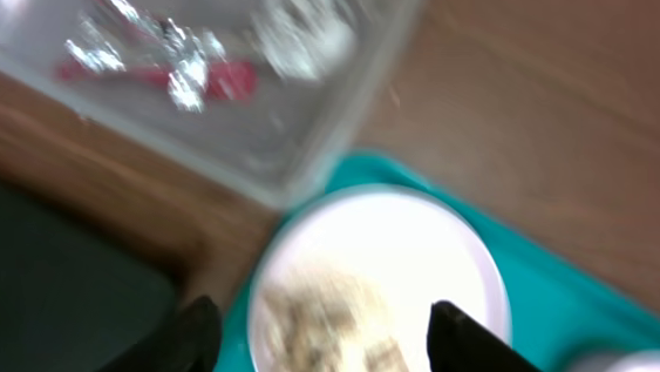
1. What depth does the camera see the point at column 273, row 157 at?
Relative to the camera, the point at column 273, row 157 sits at a depth of 286 mm.
2. How far back from the lens is the point at column 413, row 108?
Seen from the camera, the point at column 413, row 108 lies at a depth of 305 mm.
3. How far back from the lens is the point at column 305, row 198?
Looking through the camera, the point at column 305, row 198 is about 285 mm away.
4. Is it the case that the point at column 490, row 105 lies farther from the camera than the point at column 455, row 364? True or false?
True.
5. Any idea how far the point at column 413, row 108 is from the point at column 273, row 157?
The distance separating the point at column 413, row 108 and the point at column 273, row 157 is roughly 118 mm.
